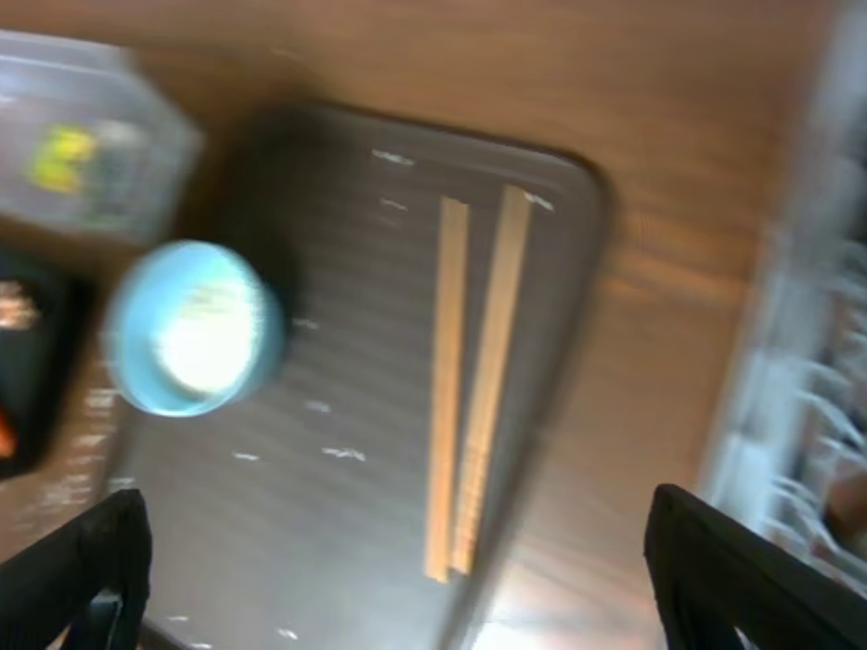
Input: I want to know the distance between the gripper fingertips and the light-blue cup seen at 188,264. (in centimetres) Number only.
Output: 38.0
